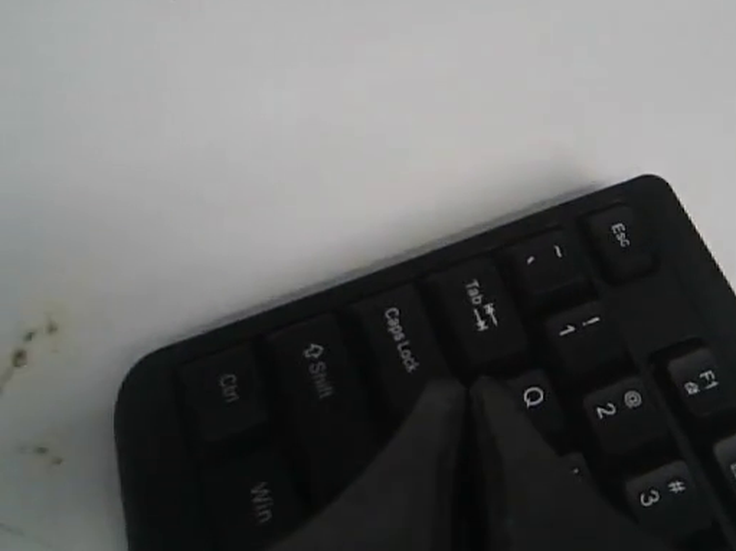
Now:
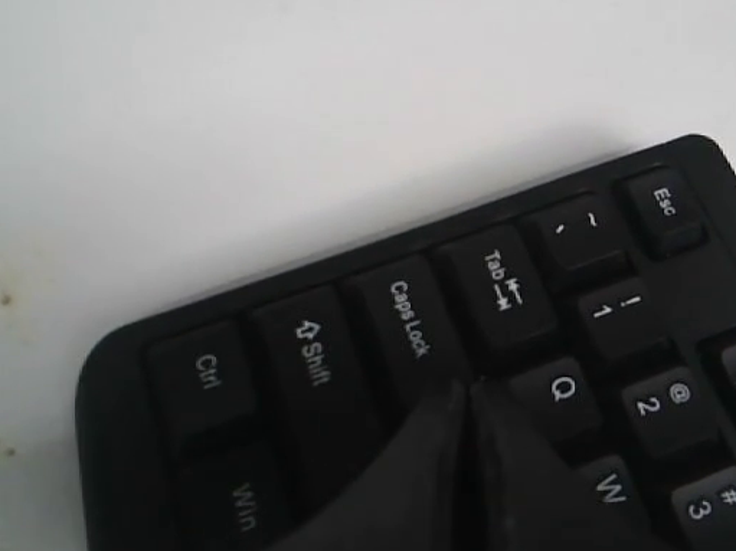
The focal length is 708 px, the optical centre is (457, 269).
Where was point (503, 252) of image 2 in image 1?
[481, 281]
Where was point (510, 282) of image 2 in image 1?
[487, 307]
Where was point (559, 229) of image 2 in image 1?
[530, 260]
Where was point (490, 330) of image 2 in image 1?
[470, 348]
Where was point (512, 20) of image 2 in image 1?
[490, 74]
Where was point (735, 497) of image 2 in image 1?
[679, 486]
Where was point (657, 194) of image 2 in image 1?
[614, 228]
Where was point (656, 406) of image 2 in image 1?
[612, 410]
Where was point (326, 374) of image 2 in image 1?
[329, 389]
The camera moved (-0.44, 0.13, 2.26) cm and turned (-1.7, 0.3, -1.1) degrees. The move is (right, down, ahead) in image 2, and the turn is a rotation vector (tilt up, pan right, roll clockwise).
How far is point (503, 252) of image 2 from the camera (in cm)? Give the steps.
Match in image 1: (481, 281)
Lens distortion: small
With the camera's turn undone = (481, 281) rotated by (1.7, -0.3, 1.1) degrees = (477, 260)
Parallax in x = 477 − 503 = -26 px
Pixels from centre = 477 − 457 = 20 px
Depth = (focal length × move right − pixels from centre × move ahead) ÷ parallax = (708 × (-0.44) − 20 × 2.26) ÷ (-26) = (-311.52 − 45.2) ÷ (-26) = -356.72 ÷ (-26) = 13.7 cm
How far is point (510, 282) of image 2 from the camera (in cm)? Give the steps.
Match in image 1: (487, 307)
Lens distortion: small
With the camera's turn undone = (487, 307) rotated by (1.7, -0.3, 1.1) degrees = (483, 286)
Parallax in x = 483 − 510 = -27 px
Pixels from centre = 483 − 457 = 26 px
Depth = (focal length × move right − pixels from centre × move ahead) ÷ parallax = (708 × (-0.44) − 26 × 2.26) ÷ (-27) = (-311.52 − 58.76) ÷ (-27) = -370.28 ÷ (-27) = 13.7 cm
